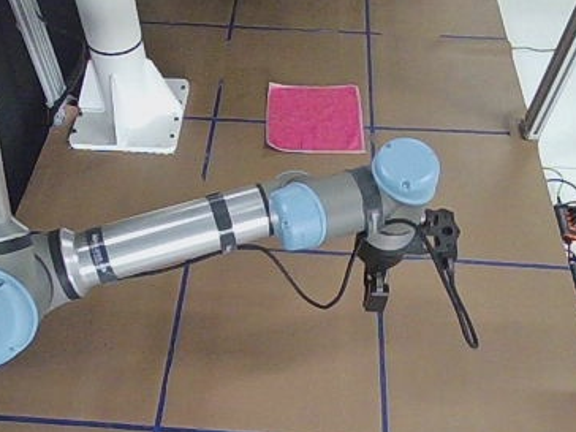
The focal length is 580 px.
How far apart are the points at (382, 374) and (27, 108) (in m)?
1.133
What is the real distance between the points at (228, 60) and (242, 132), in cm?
29.4
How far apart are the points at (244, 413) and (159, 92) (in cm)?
81.0
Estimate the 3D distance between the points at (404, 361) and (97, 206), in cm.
74.3
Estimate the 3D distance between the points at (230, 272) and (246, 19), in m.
0.900
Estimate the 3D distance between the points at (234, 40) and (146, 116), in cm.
41.9
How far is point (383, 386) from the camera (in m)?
1.064
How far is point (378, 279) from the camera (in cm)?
82.9
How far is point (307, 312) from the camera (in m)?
1.154
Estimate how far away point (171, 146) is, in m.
1.409
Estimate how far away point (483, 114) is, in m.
1.490
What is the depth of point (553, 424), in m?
1.025
